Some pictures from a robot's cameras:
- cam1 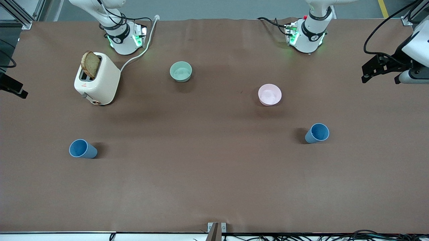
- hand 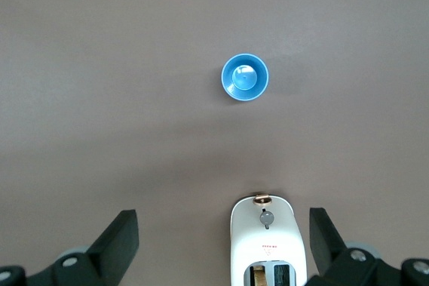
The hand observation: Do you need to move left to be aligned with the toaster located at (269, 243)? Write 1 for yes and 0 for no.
0
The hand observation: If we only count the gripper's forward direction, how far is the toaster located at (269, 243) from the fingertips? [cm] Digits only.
29.2
